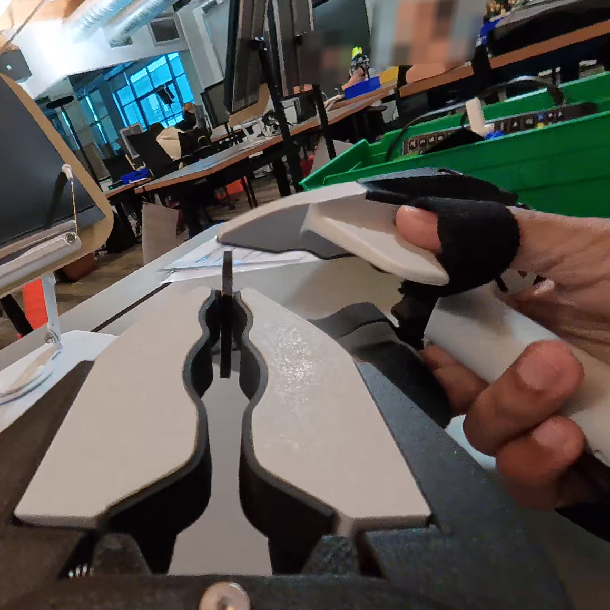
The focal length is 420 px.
Work out how far the surface at (132, 495) is from the camera's viewpoint. The surface at (132, 495) sits 0.061 m from the camera.
Which of the surface at (275, 285) and the surface at (405, 323) is the camera farther from? Of the surface at (275, 285) and the surface at (405, 323), the one sitting further away is the surface at (275, 285).
Camera distance of the surface at (169, 420)? From the lens, the surface at (169, 420) is about 0.075 m away.
What is the distance between the camera and the surface at (306, 425)? Seen from the camera, the surface at (306, 425) lies at a depth of 0.079 m.
